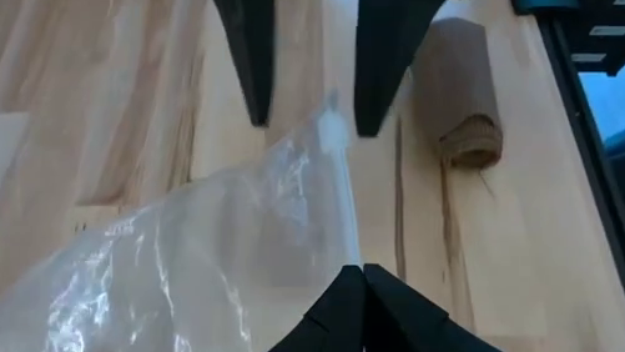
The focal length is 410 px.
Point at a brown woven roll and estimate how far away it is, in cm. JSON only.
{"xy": [452, 73], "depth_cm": 27.3}
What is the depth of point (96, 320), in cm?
24.0
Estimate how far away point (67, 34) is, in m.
0.34
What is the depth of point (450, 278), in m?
0.25
